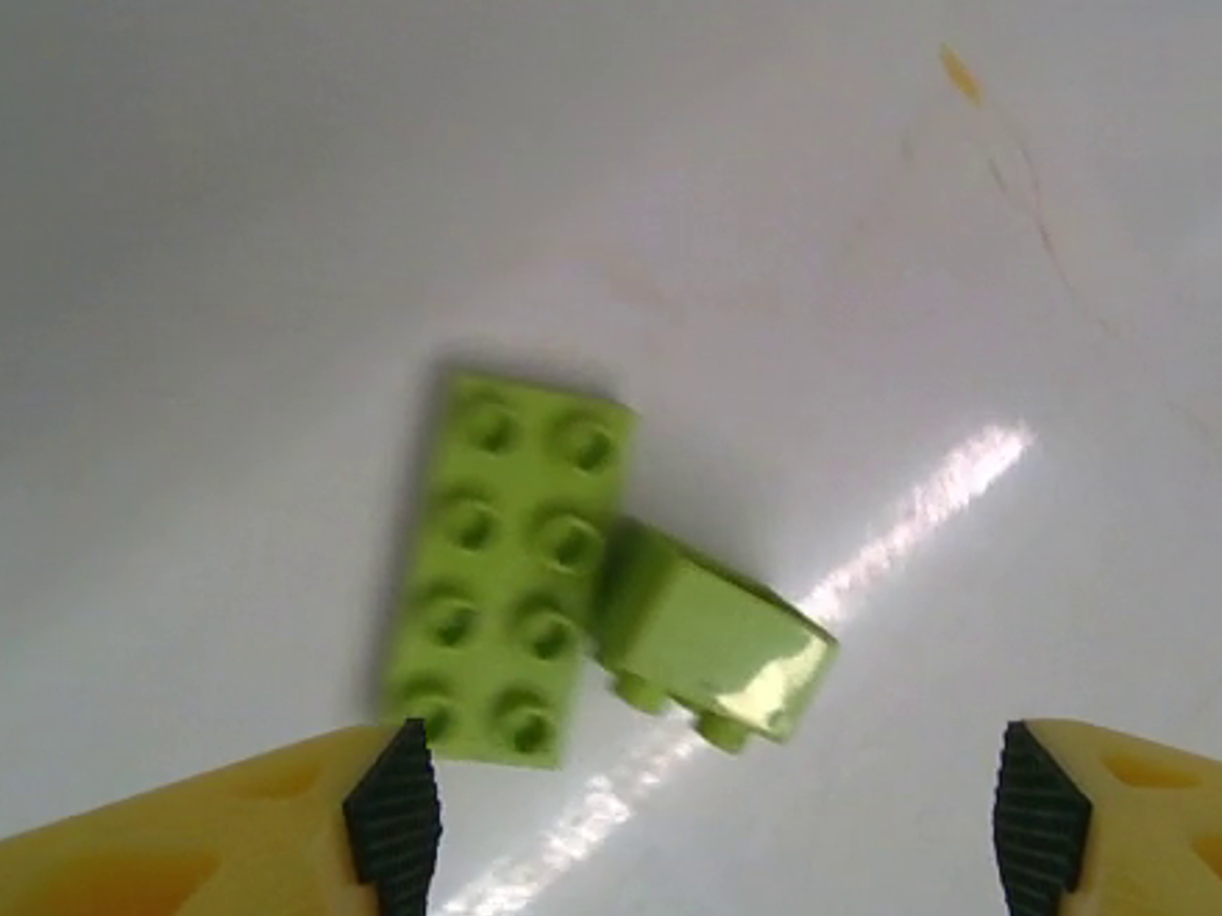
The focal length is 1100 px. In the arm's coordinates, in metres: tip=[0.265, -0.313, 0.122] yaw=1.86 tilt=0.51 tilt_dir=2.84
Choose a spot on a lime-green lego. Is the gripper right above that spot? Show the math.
Lime-green lego: at (530, 460)
Where the gripper would land: (544, 564)
Error right in the image ≈ -0.002 m
Error up in the image ≈ 0.017 m
Image right, in the arm's axes = (cos(yaw), sin(yaw)) = (cos(1.86), sin(1.86)) = (-0.285, 0.958)
Image up, in the arm's axes = (-sin(yaw), cos(yaw)) = (-0.958, -0.285)
Move = error right × image right + error up × image up = -0.002 × (-0.285, 0.958) + 0.017 × (-0.958, -0.285) = (-0.016, -0.007) m
Goal = tip + move = (0.265, -0.313) + (-0.016, -0.007) = (0.249, -0.320) m
Length of the move = √((-0.016)² + (-0.007)²) = 0.017 m
Lined up (within 0.02 m)? 0.017 < 0.02, so yes
